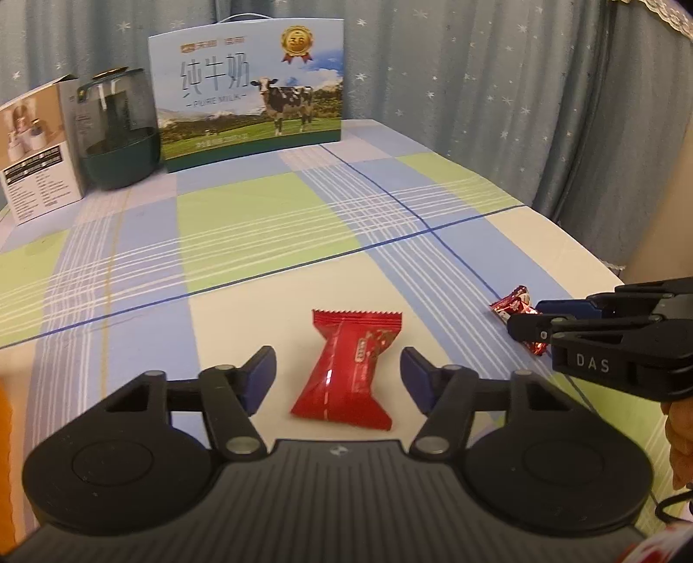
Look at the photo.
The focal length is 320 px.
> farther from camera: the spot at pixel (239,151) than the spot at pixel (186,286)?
yes
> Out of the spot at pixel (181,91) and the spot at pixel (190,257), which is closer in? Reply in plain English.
The spot at pixel (190,257) is nearer.
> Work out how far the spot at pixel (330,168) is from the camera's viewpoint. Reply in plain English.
It's 39.9 centimeters away.
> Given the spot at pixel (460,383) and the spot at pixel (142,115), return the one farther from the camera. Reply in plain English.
The farther one is the spot at pixel (142,115).
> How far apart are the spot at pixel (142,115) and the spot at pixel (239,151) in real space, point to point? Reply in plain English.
15.4 centimeters
